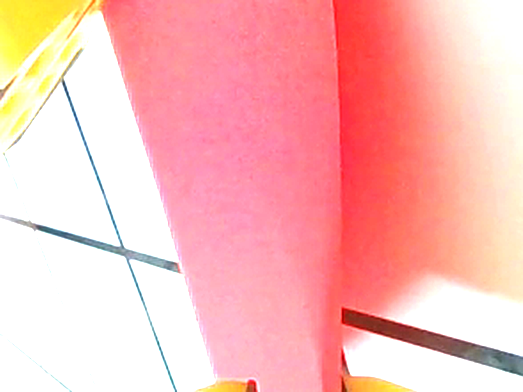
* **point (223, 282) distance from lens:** 17 centimeters
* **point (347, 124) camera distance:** 11 centimeters
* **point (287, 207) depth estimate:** 14 centimeters
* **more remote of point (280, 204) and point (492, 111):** point (280, 204)
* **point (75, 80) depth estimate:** 20 centimeters
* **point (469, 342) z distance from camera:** 11 centimeters
